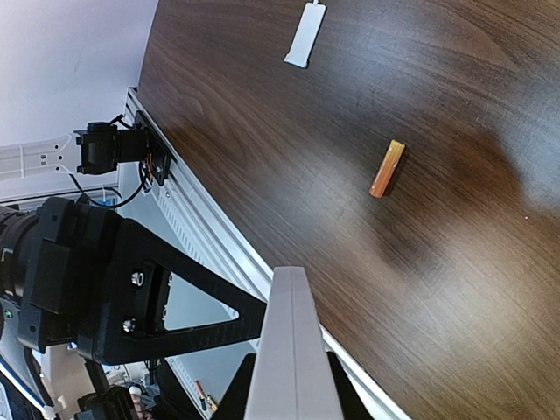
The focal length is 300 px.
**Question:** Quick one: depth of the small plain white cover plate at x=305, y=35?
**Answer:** 24 cm

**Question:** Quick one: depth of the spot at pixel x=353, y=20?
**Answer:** 20 cm

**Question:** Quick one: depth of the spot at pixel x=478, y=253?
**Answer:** 17 cm

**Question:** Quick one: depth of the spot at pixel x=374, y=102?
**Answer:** 21 cm

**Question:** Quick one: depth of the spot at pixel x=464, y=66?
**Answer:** 15 cm

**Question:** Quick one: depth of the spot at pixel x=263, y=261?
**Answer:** 32 cm

